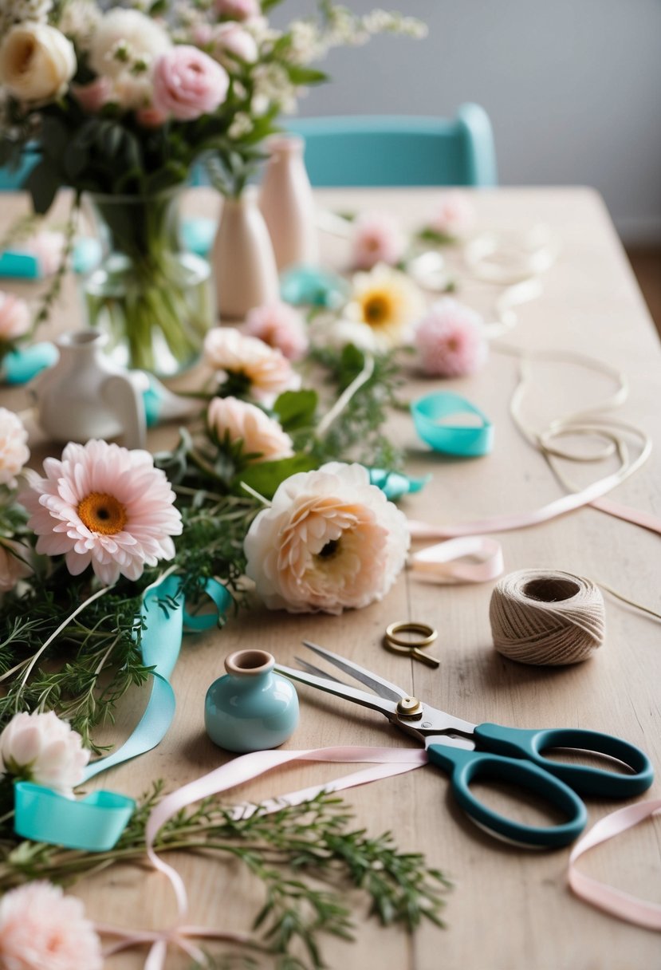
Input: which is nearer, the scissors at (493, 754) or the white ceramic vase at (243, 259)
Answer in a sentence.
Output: Of the scissors at (493, 754) and the white ceramic vase at (243, 259), the camera is closer to the scissors.
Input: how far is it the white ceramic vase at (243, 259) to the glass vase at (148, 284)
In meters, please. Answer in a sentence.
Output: The glass vase at (148, 284) lies at a distance from the white ceramic vase at (243, 259) of about 0.16 m.
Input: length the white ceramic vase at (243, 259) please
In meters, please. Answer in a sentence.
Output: Physically, the white ceramic vase at (243, 259) is about 0.12 m in length.
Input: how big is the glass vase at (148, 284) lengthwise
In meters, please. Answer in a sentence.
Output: Physically, the glass vase at (148, 284) is about 0.16 m in length.
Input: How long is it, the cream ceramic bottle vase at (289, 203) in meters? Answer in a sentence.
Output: The real-world length of the cream ceramic bottle vase at (289, 203) comes to approximately 0.13 m.
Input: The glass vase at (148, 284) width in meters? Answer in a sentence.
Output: In reality, the glass vase at (148, 284) is 0.11 m wide.
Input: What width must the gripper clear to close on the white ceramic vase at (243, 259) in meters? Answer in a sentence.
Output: The white ceramic vase at (243, 259) has a width of 0.06 m.
